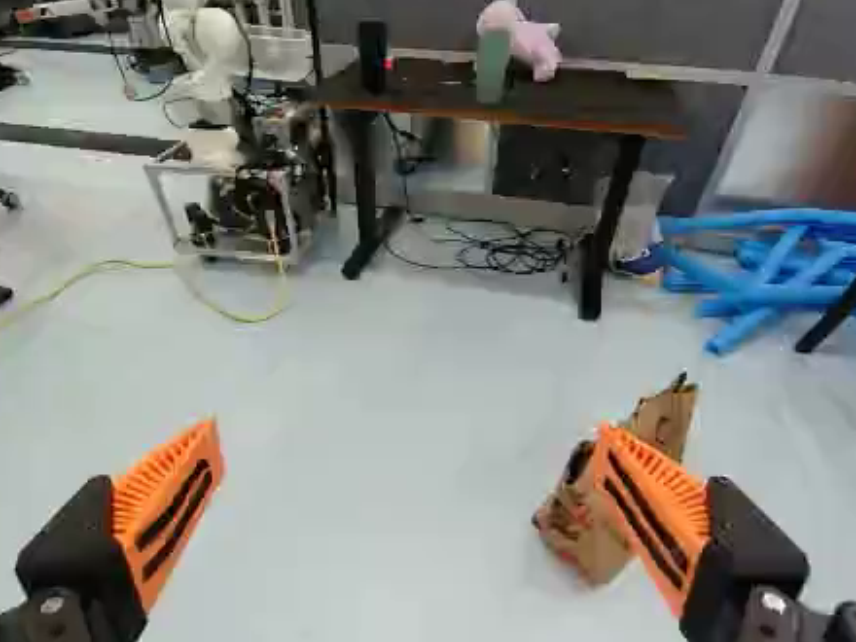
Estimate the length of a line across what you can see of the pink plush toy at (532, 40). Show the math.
True span ≈ 28.3 cm
Edge pixels: (488, 4), (558, 62)
Span in pixels = √((558 - 488)² + (62 - 4)²) = 91 px
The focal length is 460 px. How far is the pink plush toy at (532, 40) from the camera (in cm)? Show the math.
Distance = focal length · true span / span in pixels = 460 · 28.3 / 91 = 143.1 cm
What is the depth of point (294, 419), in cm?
127.0
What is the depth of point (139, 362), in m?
1.437
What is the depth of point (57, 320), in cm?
160.1
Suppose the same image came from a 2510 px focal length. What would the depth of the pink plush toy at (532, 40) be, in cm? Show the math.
Distance = focal length · true span / span in pixels = 2510 · 28.3 / 91 = 780.6 cm
